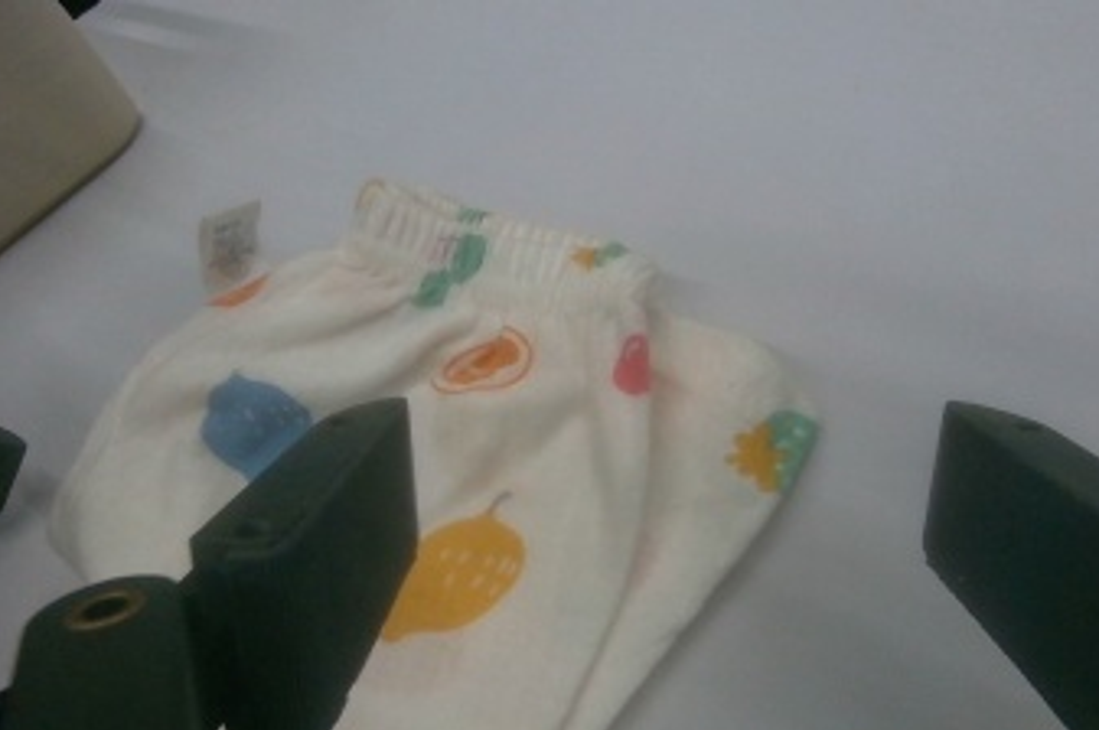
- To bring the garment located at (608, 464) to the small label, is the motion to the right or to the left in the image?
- left
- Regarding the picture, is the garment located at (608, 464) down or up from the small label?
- down
